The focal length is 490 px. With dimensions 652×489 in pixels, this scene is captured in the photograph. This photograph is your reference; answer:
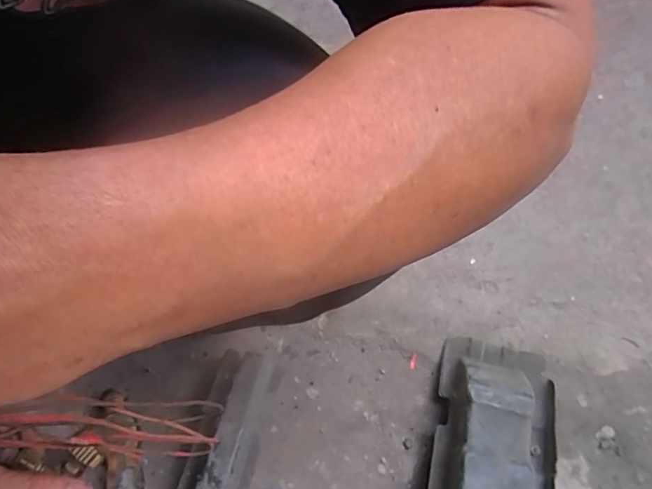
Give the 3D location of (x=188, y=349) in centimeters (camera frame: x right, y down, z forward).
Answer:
(-16.5, 12.6, 56.5)

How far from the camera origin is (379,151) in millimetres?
148

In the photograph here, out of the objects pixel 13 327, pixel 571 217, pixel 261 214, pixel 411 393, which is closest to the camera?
pixel 13 327

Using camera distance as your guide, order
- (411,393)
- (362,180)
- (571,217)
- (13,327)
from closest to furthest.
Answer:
(13,327) → (362,180) → (411,393) → (571,217)

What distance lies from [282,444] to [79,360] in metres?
0.465

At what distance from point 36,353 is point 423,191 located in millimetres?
116

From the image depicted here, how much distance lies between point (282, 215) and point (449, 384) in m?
0.485

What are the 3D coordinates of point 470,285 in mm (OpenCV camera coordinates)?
(174, 52, 612)

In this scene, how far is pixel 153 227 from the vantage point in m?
0.107

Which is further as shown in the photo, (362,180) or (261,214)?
(362,180)

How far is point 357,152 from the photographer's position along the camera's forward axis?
0.473ft

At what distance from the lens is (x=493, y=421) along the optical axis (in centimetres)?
49.5

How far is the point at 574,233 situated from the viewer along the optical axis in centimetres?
63.2

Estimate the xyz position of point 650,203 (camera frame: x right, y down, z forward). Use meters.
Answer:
(0.396, -0.047, 0.644)

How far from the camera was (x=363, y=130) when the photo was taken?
0.483ft

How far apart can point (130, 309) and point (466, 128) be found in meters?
0.115

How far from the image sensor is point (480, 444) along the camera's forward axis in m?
0.481

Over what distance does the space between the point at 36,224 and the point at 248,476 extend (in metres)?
0.445

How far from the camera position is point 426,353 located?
0.589 metres

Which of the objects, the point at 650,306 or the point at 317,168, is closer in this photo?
the point at 317,168

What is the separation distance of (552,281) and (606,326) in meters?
0.080

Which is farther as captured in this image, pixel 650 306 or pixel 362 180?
pixel 650 306

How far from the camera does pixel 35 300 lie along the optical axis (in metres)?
0.093
